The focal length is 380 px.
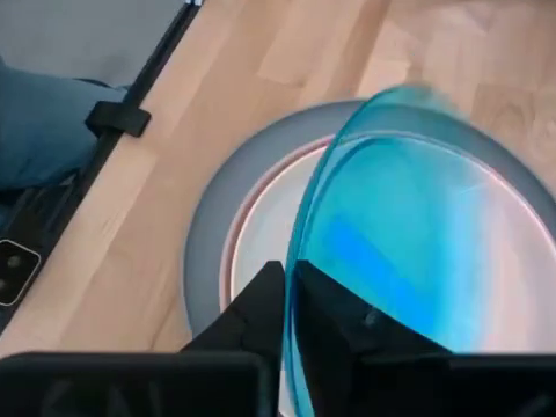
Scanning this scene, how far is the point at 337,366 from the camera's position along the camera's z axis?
0.068 m

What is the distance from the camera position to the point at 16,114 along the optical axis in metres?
0.529

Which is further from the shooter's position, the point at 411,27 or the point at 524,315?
the point at 411,27

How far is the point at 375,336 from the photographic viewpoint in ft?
0.210

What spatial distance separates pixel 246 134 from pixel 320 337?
262mm

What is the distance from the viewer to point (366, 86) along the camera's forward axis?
0.335 m

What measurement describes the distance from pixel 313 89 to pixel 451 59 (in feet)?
0.408

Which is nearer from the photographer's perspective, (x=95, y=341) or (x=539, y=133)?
(x=95, y=341)

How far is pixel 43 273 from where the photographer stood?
10.99 inches

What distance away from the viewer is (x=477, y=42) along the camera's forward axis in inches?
13.74

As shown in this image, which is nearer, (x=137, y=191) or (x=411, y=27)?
(x=137, y=191)

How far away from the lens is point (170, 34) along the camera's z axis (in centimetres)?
37.5

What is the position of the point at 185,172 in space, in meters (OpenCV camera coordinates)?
(-0.077, -0.030, 0.309)

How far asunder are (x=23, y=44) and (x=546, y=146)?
198.6 centimetres

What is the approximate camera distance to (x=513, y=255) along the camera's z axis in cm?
23.5

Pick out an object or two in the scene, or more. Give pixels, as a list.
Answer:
- dish (422,232)

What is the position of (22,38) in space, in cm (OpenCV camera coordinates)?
(-115.6, -76.9, 160.6)

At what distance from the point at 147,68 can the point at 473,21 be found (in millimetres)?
308
